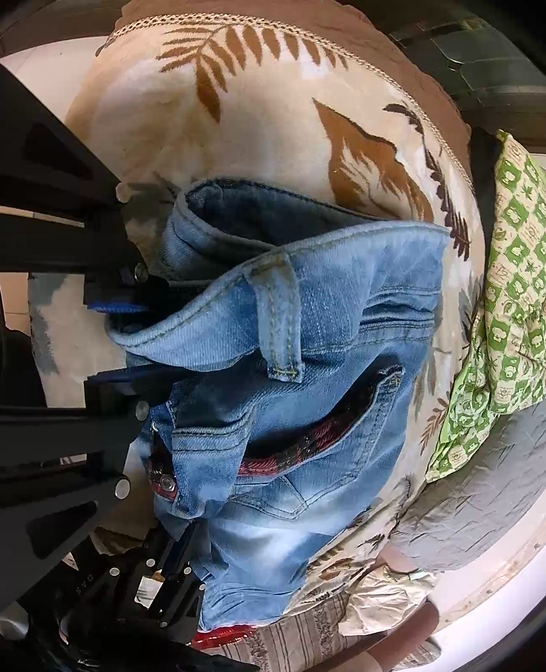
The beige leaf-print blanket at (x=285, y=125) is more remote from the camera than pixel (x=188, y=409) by 2.2 cm.
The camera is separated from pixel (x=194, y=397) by 10.0 cm.
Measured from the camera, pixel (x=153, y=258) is 11.6 cm away.
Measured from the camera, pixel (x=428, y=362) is 27.5 cm away.
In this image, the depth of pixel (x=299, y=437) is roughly 12.6 cm.
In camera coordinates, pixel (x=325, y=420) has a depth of 13.0 cm.
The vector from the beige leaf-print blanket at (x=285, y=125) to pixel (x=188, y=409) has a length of 16.4 cm.
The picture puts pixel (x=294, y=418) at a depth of 12.0 cm.
